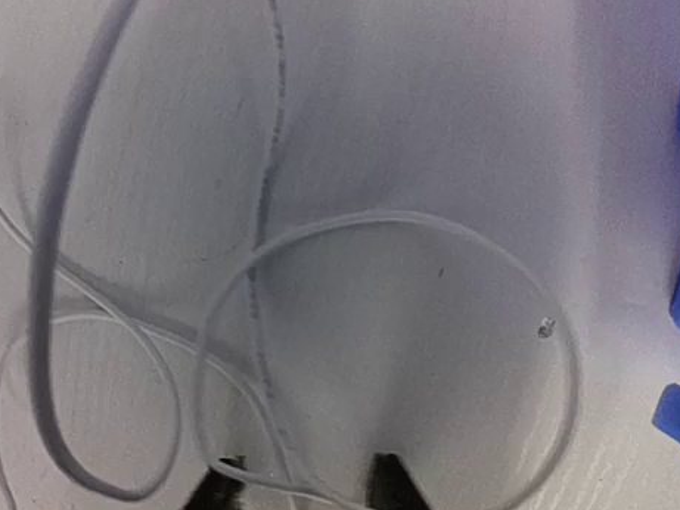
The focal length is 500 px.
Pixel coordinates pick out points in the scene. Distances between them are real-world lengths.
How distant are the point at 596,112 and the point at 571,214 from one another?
0.022m

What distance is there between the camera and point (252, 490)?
9.8 cm

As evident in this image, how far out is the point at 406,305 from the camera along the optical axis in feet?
0.310

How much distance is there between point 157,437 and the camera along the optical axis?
0.096 metres

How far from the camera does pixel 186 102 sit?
91mm

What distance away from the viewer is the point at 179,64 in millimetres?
90

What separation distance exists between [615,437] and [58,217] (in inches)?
5.14

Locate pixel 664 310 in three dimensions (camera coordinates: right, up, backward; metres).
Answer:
(0.072, -0.013, -0.095)

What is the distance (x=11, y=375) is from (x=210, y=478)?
0.173 feet

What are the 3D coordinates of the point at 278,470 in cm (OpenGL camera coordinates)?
(-1.2, -4.5, -9.7)

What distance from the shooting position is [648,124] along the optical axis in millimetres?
92

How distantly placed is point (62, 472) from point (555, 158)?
12.7 cm

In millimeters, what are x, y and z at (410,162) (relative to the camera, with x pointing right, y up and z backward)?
(13, 17, -92)

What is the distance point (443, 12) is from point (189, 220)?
65mm

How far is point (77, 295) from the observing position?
94 mm

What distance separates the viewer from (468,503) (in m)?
0.098

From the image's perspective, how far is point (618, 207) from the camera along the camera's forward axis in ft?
0.307

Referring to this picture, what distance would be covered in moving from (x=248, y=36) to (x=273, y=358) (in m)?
0.063
